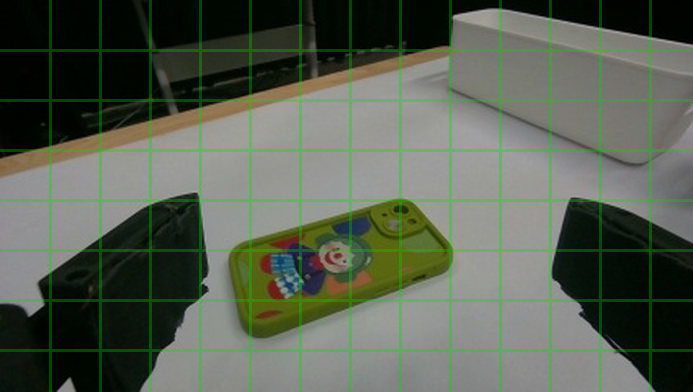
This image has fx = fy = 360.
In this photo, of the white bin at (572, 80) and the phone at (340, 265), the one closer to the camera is the phone.
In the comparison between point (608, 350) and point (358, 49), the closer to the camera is point (608, 350).
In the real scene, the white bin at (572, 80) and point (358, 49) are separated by 247.0 cm, point to point.
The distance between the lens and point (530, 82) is 39.9 cm.
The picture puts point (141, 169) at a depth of 36.1 cm.
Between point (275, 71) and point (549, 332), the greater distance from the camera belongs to point (275, 71).
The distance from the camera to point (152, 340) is 6.9 cm.
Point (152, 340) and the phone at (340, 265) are 17.8 cm apart.
